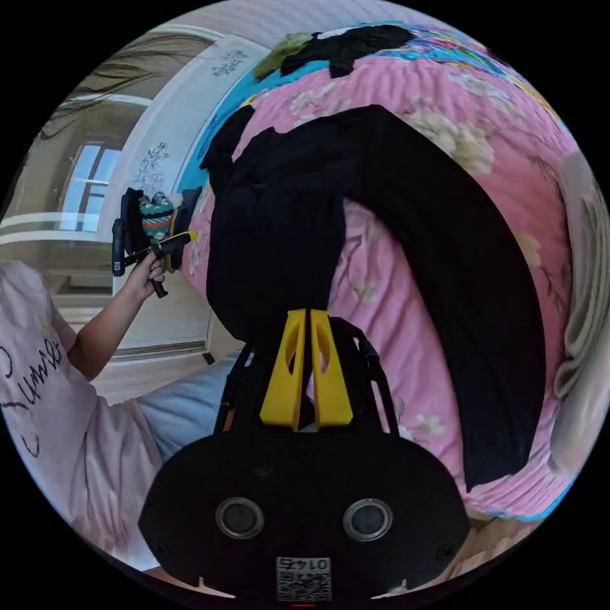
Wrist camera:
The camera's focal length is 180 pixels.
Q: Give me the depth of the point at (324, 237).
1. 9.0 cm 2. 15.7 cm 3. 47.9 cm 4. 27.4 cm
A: 4.
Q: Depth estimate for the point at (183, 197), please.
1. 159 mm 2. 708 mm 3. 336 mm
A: 2.
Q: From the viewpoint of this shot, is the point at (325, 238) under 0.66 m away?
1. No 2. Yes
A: 2.
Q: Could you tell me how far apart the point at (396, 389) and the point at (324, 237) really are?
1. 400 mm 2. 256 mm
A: 2.
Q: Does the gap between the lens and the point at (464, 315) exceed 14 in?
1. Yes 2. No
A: 2.
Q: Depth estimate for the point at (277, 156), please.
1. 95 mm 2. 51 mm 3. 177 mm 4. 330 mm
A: 4.
